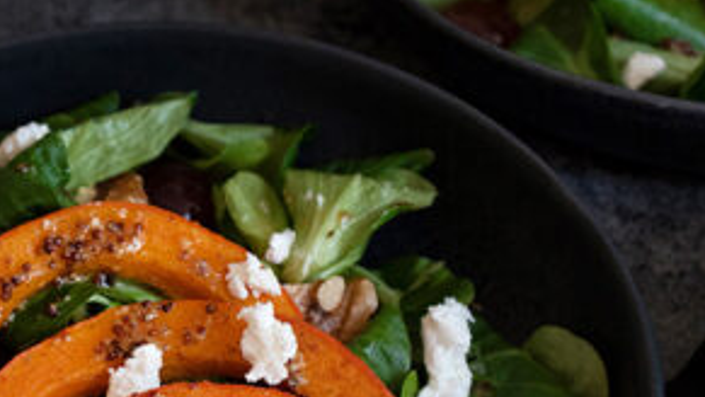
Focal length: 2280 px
Not the length, the width: how wide is the lamb's lettuce leaf at x=345, y=216, in mm? Answer: 23 mm
Tell me the distance between the camera and the orange squash wedge at x=185, y=359. Use mm. Answer: 525 mm
What depth would a depth sensor at the camera report for the lamb's lettuce leaf at x=345, y=216, in mm? Answer: 559 mm
